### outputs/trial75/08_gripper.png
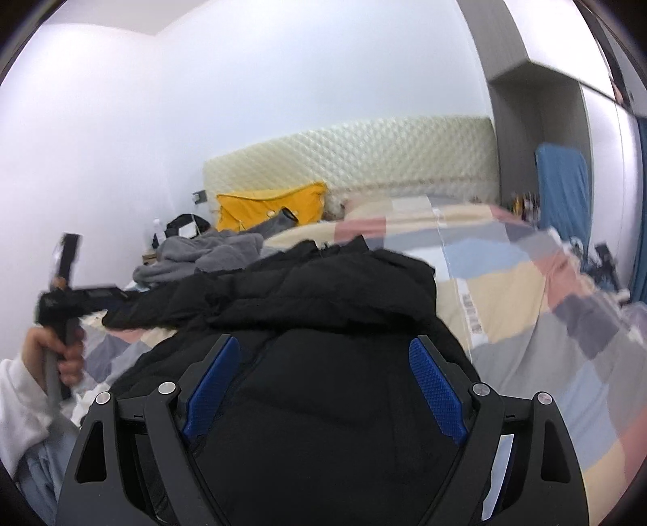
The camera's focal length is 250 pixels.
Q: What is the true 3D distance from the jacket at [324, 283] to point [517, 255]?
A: They're about 546 mm apart.
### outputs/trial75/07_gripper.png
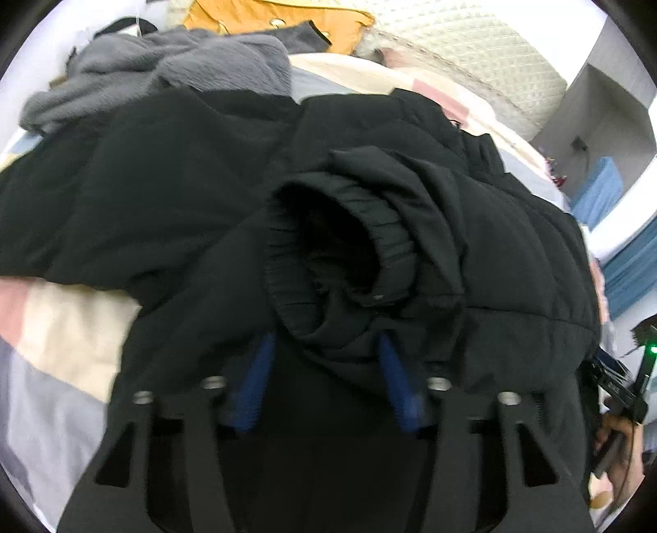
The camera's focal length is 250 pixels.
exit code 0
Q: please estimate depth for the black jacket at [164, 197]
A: Somewhere near 132 mm.
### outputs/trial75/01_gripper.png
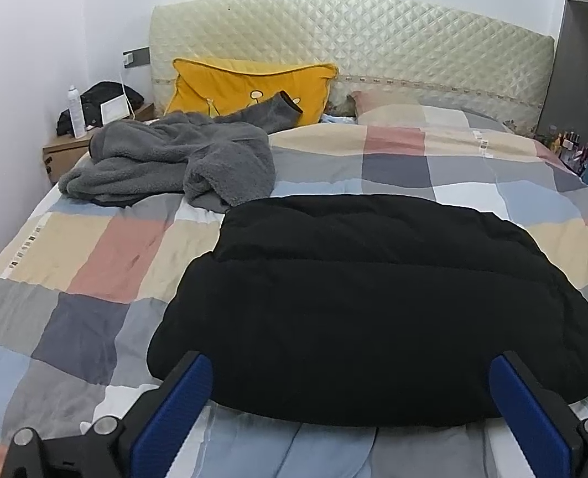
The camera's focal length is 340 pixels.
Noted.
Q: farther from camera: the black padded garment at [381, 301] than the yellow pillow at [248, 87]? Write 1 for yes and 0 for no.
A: 0
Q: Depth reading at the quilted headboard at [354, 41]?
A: The camera is 1158 mm from the quilted headboard at [354, 41].
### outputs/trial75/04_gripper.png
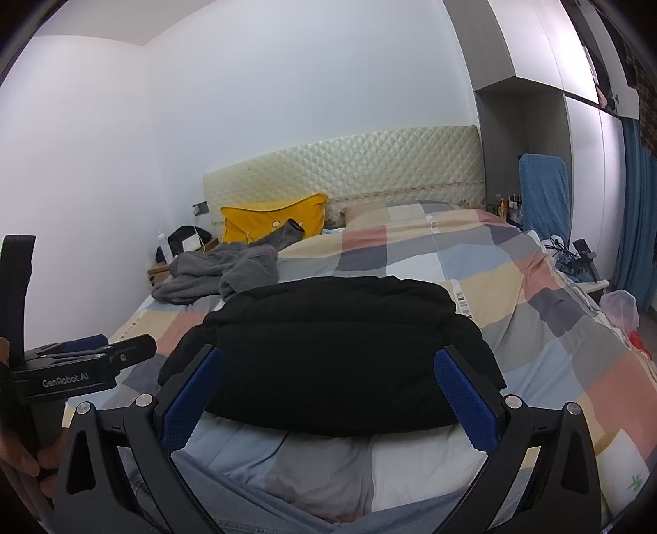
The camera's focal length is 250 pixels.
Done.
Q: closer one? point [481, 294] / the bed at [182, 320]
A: It looks like point [481, 294] is nearer.
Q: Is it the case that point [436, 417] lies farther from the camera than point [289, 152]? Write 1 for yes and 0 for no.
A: 0
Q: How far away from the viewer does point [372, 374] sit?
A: Around 317 mm.
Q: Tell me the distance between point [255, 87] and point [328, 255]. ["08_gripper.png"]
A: About 1284 mm, straight-line.
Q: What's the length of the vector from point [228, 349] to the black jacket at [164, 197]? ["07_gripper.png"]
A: It's about 103 mm.
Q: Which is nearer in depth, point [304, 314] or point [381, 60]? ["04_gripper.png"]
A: Point [304, 314] is nearer.
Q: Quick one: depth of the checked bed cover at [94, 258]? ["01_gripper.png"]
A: Around 610 mm.
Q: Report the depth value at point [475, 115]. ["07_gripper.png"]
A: Estimated at 513 mm.
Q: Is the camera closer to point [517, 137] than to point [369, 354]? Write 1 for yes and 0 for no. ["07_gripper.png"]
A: 0
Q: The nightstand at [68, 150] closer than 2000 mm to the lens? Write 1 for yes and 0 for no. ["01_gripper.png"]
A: 1
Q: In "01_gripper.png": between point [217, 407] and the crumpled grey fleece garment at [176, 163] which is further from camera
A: The crumpled grey fleece garment at [176, 163], by depth.
